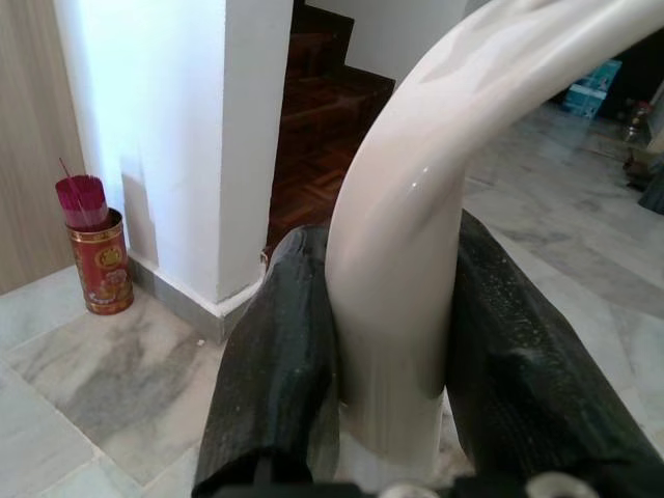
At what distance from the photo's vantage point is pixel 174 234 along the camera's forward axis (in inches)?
35.67

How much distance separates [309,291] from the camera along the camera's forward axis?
0.064 metres

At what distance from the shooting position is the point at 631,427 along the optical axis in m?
0.062

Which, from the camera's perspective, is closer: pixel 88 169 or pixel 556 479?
pixel 556 479

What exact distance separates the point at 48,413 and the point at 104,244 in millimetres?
333

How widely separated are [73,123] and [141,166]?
215 millimetres

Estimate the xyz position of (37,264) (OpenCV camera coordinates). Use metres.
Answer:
(-0.710, 0.049, 1.004)

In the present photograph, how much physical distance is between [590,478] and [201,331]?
986 mm

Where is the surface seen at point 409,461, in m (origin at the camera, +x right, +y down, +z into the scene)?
(0.016, 0.045, 0.087)

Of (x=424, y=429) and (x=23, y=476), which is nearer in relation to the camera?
(x=424, y=429)

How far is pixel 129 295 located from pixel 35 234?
25.1 centimetres

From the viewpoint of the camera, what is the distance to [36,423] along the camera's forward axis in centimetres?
76.6

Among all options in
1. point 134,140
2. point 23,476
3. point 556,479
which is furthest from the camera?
point 134,140

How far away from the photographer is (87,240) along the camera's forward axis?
850mm

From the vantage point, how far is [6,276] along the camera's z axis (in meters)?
0.955

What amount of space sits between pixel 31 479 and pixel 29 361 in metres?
0.244

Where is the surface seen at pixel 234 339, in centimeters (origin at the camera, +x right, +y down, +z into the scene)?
(-1.4, 1.4, 6.2)

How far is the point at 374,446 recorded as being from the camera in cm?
8.3

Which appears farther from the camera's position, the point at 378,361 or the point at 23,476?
the point at 23,476

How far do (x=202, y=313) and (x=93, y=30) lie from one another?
0.603 metres

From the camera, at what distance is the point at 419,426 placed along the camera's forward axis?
8.1cm

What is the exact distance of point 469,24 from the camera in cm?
6.6

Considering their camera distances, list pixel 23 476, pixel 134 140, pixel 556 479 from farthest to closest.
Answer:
pixel 134 140 → pixel 23 476 → pixel 556 479
